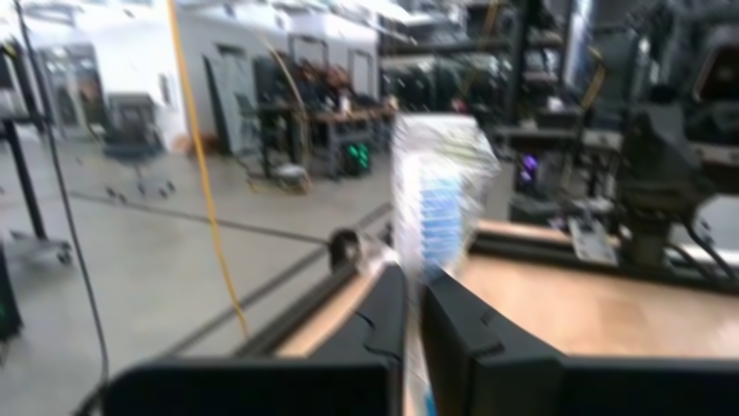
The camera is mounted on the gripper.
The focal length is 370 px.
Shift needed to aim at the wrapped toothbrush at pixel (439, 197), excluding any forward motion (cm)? 0.8 to the right, then 2.5 up
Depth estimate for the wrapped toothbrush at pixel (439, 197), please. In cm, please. 9.9
